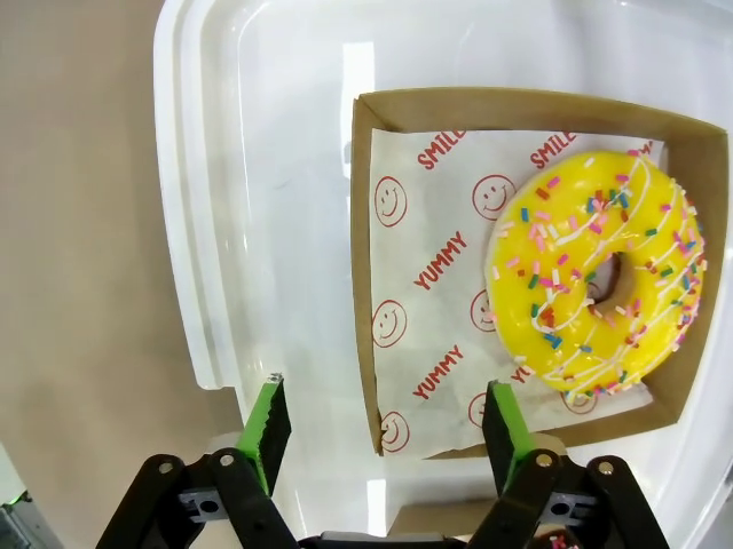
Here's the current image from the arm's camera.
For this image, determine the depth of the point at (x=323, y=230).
approx. 0.156 m
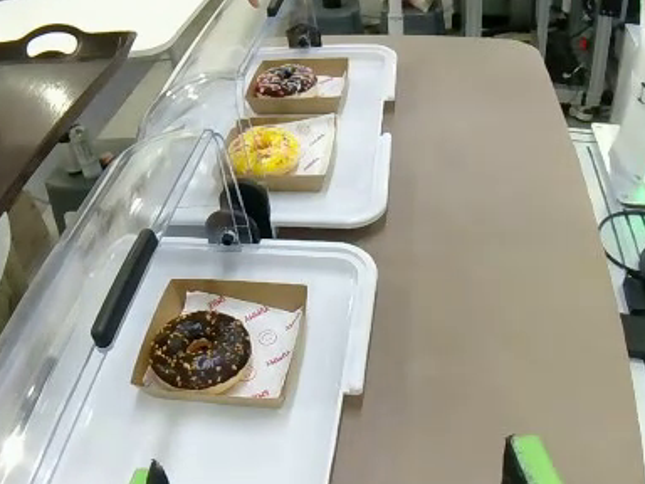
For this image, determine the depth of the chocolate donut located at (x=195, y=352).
approx. 0.534 m
